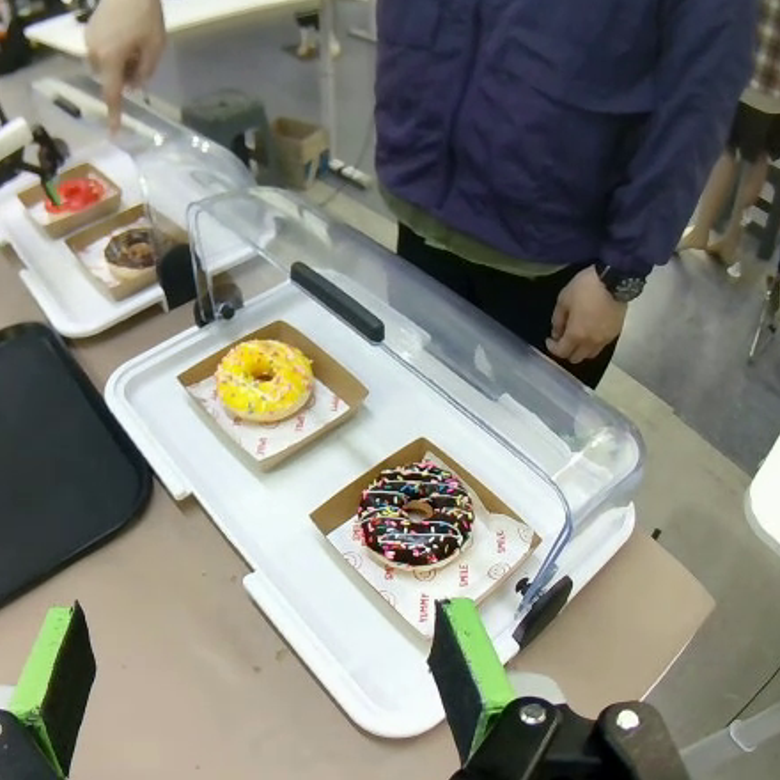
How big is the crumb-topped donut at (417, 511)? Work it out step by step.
True span ≈ 9.1 cm
Edges: (362, 530), (473, 504)
Apparent span = √((473 - 362)² + (530 - 504)²) = 114 px
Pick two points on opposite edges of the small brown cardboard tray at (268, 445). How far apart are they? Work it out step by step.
True span ≈ 13.1 cm
Edges: (216, 428), (329, 354)
Apparent span = √((329 - 216)² + (428 - 354)²) = 135 px
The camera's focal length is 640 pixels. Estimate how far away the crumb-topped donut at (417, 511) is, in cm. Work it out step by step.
Distance = focal length · true span / apparent span = 640 · 9.1 / 114 = 51.1 cm
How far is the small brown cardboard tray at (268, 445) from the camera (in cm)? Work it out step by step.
Distance = focal length · true span / apparent span = 640 · 13.1 / 135 = 62.1 cm
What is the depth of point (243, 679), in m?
0.454
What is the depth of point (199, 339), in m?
0.667
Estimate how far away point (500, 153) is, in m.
0.616
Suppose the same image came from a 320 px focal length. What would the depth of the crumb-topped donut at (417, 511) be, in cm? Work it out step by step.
Distance = focal length · true span / apparent span = 320 · 9.1 / 114 = 25.5 cm
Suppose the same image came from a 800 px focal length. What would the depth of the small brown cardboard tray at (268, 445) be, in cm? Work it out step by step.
Distance = focal length · true span / apparent span = 800 · 13.1 / 135 = 77.6 cm
